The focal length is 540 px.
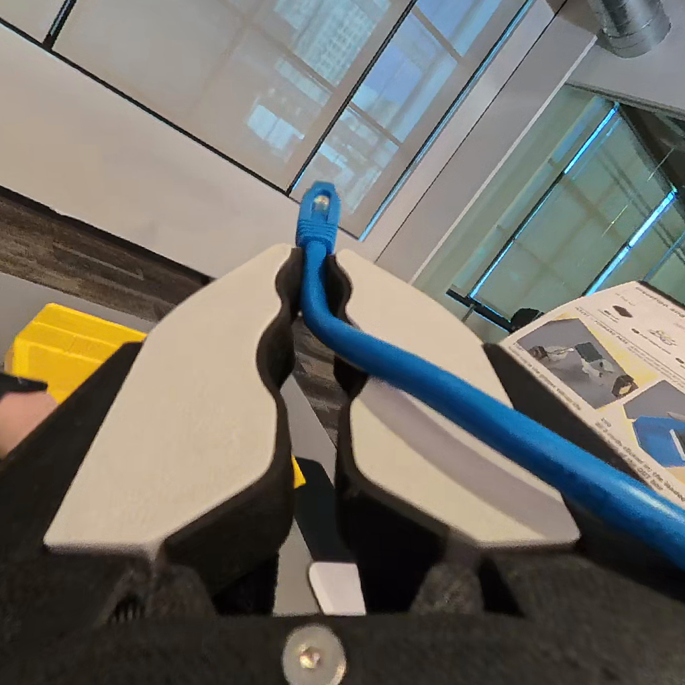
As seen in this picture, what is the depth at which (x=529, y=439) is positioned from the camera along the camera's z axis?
0.237 ft

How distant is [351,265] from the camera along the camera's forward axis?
0.384ft

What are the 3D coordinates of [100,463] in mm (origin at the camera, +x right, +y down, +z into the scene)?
(-33, 16, 75)

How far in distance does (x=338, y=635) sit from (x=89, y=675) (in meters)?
0.02

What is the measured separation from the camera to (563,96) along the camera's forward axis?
356.9 centimetres

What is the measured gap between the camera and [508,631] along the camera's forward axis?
5.7 cm

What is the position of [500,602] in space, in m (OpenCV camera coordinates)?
(0.017, 0.028, 0.065)

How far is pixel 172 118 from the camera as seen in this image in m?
2.83

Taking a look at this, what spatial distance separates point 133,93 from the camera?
2666 millimetres

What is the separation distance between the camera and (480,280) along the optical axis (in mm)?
4805

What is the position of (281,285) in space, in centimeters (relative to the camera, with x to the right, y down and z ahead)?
(-1.3, -1.3, 11.2)

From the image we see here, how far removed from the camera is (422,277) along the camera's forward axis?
398.3 centimetres

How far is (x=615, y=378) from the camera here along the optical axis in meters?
0.60
